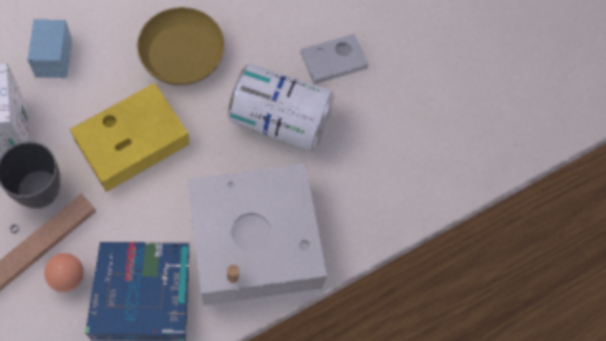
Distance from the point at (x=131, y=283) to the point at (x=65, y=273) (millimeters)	72
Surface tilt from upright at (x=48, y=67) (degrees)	2
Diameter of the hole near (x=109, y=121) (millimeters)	16
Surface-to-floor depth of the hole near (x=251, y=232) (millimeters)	7
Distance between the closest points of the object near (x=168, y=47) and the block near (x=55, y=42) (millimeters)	87
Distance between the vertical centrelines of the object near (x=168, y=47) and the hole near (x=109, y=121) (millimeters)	135
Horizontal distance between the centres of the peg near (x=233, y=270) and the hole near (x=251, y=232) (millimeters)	53
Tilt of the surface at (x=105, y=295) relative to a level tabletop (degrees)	21
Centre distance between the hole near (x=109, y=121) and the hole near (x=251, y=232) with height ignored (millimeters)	217
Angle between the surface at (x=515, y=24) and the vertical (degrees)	90
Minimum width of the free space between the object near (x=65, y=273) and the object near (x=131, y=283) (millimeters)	11
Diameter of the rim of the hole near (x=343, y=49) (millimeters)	21
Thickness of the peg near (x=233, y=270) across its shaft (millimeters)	13
